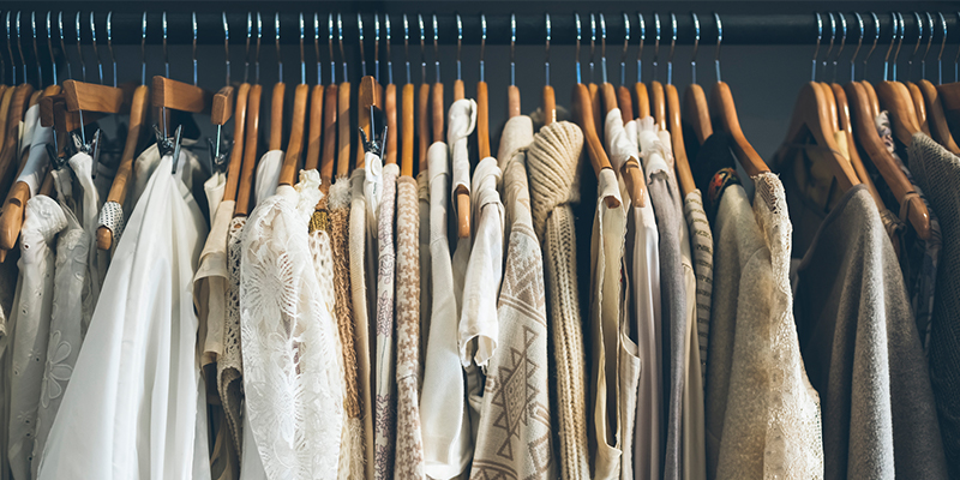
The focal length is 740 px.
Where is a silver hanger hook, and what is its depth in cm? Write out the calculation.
Pixel: (111, 46)
Opposite edges: (108, 12), (114, 87)
Span in pixels = sqrt((114 - 108)^2 + (87 - 12)^2) = 75 px
True span ≈ 7.2 cm
Distance = focal length * true span / span in pixels = 740 * 7.2 / 75 = 71.0 cm
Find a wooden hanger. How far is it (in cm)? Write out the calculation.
Pixel: (886, 160)
Opposite edges: (846, 85), (928, 238)
Span in pixels = sqrt((928 - 846)^2 + (238 - 85)^2) = 174 px
True span ≈ 15.6 cm
Distance = focal length * true span / span in pixels = 740 * 15.6 / 174 = 66.3 cm
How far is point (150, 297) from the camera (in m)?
0.577
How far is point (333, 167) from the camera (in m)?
0.684
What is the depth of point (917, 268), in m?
0.634
